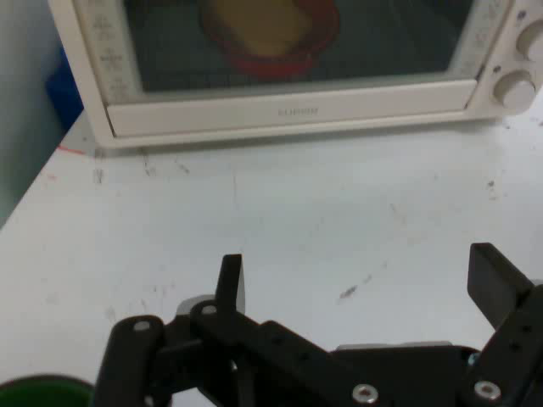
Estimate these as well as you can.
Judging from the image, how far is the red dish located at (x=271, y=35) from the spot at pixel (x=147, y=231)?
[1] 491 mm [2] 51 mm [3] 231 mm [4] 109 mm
3
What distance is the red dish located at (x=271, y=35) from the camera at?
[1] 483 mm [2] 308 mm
1
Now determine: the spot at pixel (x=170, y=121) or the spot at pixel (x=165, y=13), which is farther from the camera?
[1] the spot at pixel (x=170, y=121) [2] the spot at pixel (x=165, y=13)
1
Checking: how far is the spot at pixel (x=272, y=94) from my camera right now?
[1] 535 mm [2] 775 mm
1
